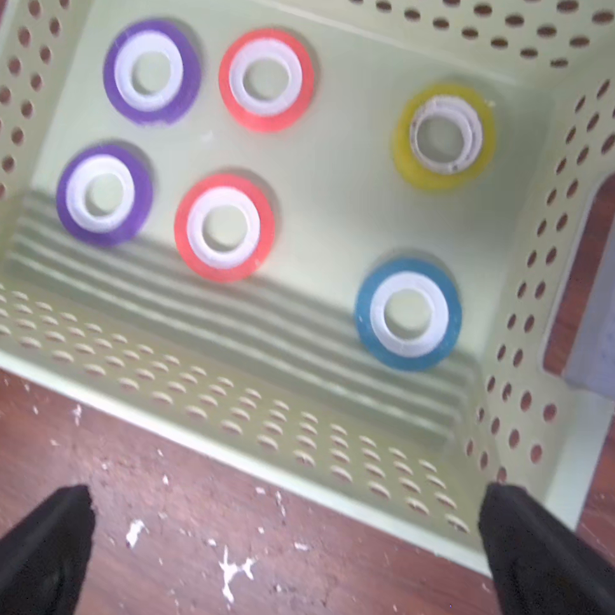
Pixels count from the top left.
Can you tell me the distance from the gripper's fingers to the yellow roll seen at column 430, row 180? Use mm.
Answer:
185
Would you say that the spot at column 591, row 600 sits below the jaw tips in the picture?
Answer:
yes
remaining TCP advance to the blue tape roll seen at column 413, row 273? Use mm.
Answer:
143
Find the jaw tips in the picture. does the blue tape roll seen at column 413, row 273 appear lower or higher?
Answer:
higher
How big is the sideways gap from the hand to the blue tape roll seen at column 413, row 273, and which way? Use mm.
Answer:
right by 72
